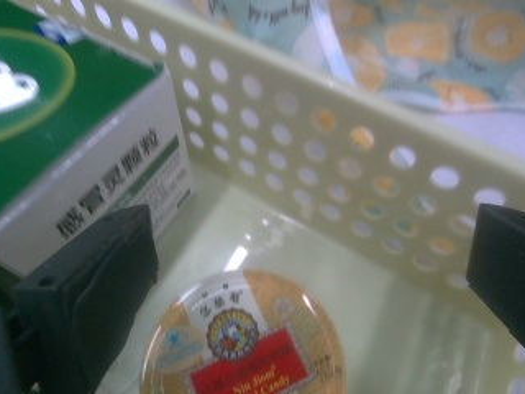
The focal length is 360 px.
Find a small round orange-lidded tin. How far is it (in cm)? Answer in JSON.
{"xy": [245, 340], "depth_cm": 12.4}
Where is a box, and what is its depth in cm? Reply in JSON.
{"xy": [56, 146], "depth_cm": 9.7}
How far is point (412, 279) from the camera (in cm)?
16.2
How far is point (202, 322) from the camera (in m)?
0.13
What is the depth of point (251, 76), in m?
0.13
